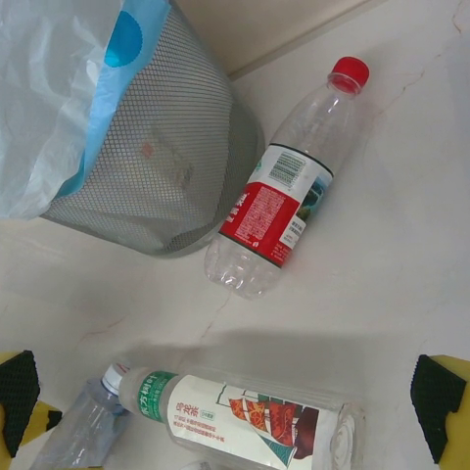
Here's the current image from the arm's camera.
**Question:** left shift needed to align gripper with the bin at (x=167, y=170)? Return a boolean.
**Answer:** True

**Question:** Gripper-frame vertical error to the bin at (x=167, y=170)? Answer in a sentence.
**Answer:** The TCP, moving up or down in the gripper frame to center on the bin at (x=167, y=170), needs to go 0.9 inches down.

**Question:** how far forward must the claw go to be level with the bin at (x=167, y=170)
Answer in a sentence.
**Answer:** Projected onto the approach axis, the distance from the fingertips to the bin at (x=167, y=170) comes to 9.3 inches.

